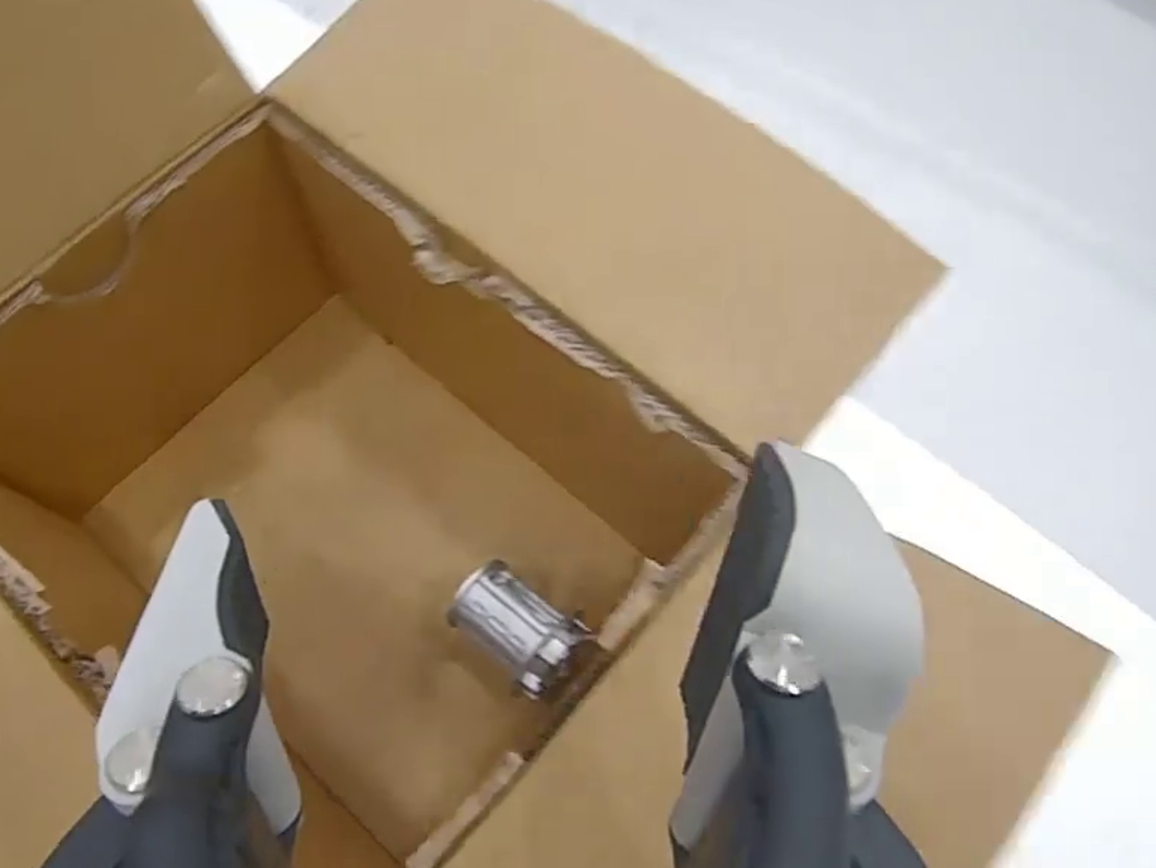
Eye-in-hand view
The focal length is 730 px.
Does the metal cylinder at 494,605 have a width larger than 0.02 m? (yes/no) Yes.
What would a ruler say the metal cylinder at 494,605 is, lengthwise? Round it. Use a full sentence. In the real world, the longest dimension of the metal cylinder at 494,605 is about 0.07 m.
